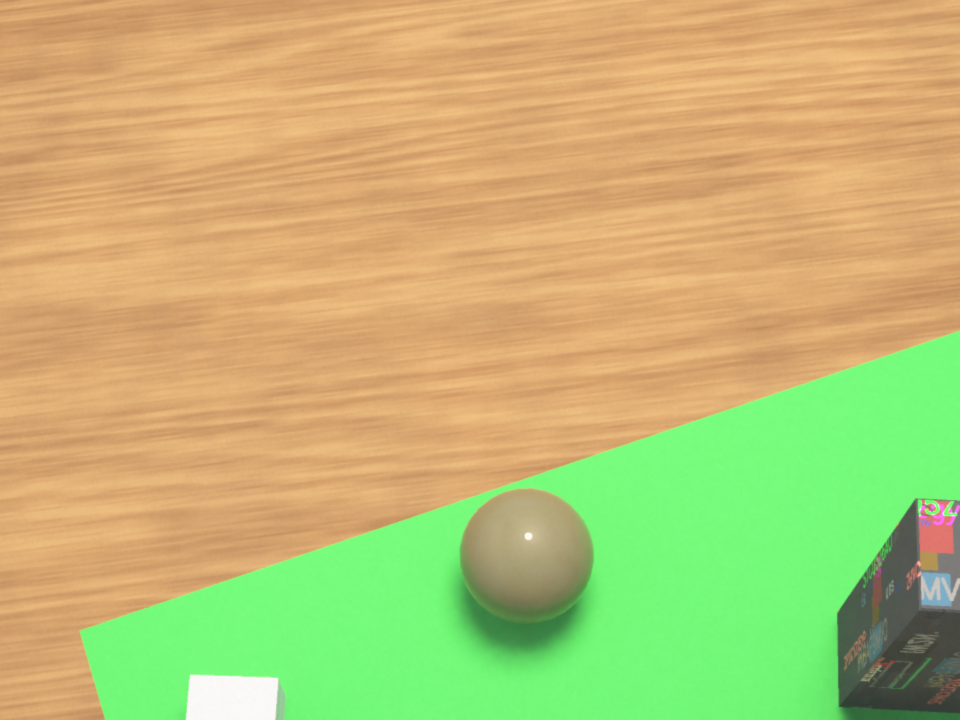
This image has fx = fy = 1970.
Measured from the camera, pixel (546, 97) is 94.1 cm away.
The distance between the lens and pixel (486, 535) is 80.7 cm.
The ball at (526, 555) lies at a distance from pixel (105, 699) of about 19.2 cm.
